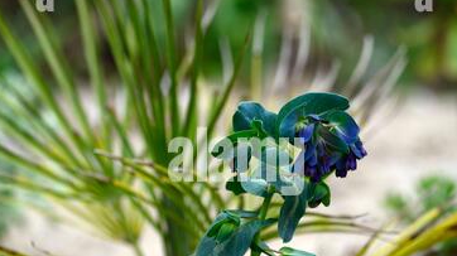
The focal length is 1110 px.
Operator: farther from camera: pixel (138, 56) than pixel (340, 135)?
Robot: Yep.
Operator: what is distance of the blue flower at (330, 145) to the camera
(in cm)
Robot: Somewhere near 64.5 cm.
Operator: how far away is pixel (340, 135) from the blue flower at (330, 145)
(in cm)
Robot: I'd say 0.8 cm.
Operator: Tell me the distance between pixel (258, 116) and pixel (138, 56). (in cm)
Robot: Somewhere around 25.1 cm.
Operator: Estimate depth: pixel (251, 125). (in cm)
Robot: The camera is 65.9 cm from pixel (251, 125).
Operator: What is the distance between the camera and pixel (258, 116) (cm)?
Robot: The depth is 66.5 cm.
